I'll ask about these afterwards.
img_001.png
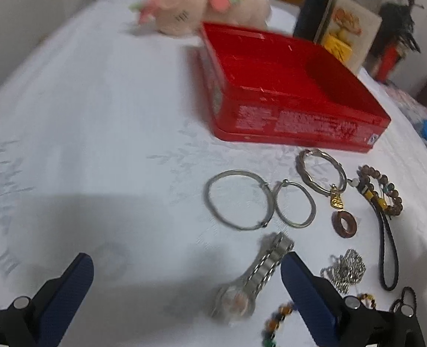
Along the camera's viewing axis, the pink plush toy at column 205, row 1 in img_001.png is 36 cm out.
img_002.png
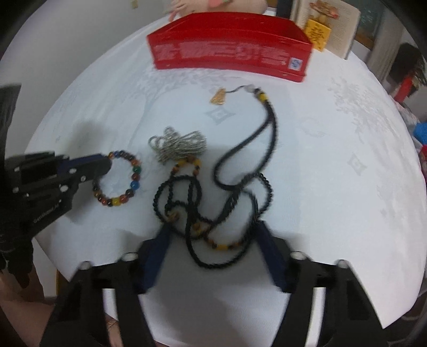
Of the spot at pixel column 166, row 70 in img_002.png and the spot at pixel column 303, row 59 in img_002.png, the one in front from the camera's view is the spot at pixel column 303, row 59 in img_002.png.
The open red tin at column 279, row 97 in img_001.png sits 21 cm from the camera.
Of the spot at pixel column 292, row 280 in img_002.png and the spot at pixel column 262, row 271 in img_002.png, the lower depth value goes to the spot at pixel column 292, row 280 in img_002.png.
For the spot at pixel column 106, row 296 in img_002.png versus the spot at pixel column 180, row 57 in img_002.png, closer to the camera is the spot at pixel column 106, row 296 in img_002.png.
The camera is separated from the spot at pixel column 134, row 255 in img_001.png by 16 cm.
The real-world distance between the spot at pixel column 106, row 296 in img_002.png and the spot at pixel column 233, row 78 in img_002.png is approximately 29 cm.
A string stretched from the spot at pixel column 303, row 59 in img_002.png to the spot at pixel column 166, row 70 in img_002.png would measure 21 cm.
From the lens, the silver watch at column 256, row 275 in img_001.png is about 17 cm away.
